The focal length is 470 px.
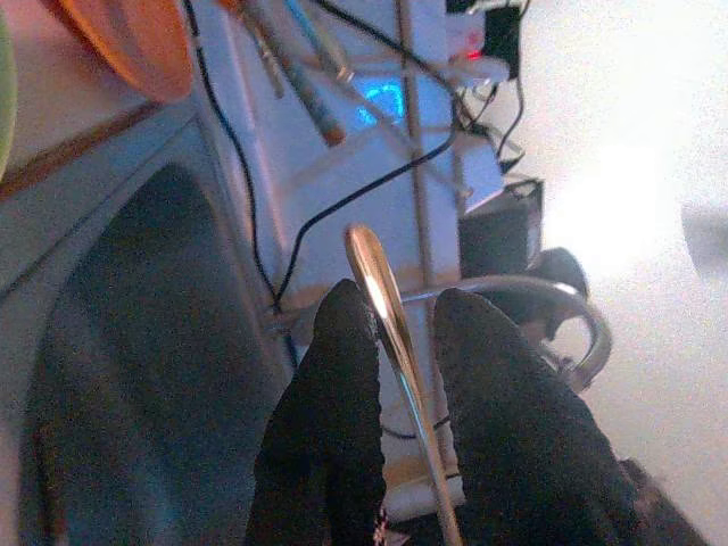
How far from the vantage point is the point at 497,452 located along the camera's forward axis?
66mm

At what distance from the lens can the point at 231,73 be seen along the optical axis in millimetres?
419

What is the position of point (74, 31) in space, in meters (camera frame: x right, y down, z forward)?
(-0.105, -0.086, 0.163)

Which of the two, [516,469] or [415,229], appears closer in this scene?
[516,469]

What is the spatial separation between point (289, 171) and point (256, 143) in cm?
4.4

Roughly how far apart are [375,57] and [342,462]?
0.435 metres

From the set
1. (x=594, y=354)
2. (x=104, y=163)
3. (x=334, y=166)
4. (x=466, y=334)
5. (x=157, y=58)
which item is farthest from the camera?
(x=334, y=166)

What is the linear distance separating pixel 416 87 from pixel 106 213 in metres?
0.354

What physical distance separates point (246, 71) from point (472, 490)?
44.0 centimetres

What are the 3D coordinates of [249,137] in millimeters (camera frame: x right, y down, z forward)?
(-116, -133, 450)

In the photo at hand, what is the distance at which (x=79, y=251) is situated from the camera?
0.142 m

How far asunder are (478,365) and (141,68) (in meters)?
0.212

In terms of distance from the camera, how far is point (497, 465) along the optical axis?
0.066 meters

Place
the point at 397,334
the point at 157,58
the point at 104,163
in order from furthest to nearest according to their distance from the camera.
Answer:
the point at 157,58
the point at 104,163
the point at 397,334

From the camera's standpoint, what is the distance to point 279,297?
51.9 centimetres

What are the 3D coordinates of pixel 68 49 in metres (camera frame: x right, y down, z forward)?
(-0.102, -0.076, 0.155)

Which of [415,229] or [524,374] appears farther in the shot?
[415,229]

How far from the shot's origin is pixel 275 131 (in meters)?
0.460

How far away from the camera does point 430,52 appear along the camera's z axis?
1.408 feet

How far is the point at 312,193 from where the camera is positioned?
0.495 meters

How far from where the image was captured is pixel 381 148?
480mm

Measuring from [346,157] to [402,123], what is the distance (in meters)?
0.067

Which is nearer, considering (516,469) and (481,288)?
(516,469)
